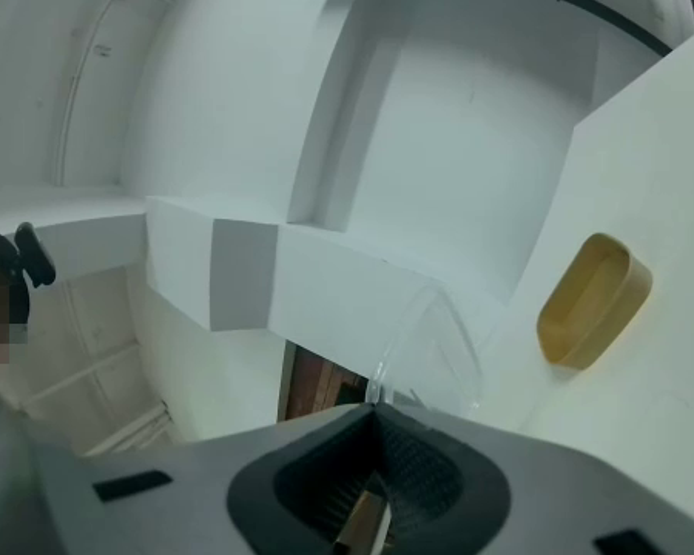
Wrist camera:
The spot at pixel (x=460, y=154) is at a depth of 62.8 cm.
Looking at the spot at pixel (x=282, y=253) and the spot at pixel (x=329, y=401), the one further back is the spot at pixel (x=329, y=401).
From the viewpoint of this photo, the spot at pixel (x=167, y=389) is 169.1 cm away.
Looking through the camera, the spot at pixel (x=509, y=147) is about 55.9 cm away.
